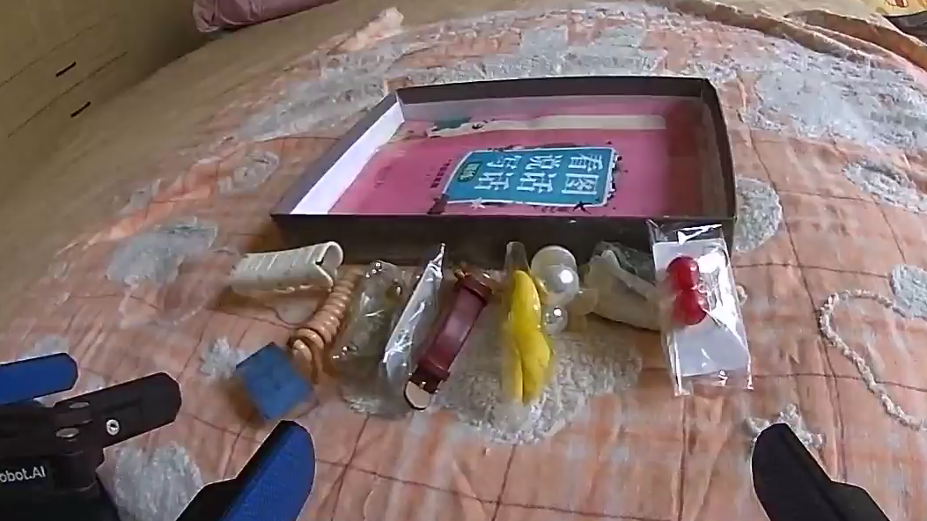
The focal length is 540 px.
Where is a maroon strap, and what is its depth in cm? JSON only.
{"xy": [473, 294], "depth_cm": 28.3}
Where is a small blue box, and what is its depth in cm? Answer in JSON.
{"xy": [276, 390], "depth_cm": 25.5}
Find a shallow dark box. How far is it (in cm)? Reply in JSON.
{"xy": [477, 238], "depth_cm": 31.7}
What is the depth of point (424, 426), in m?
0.255
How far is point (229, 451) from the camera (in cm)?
25.3
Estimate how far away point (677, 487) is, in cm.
21.2
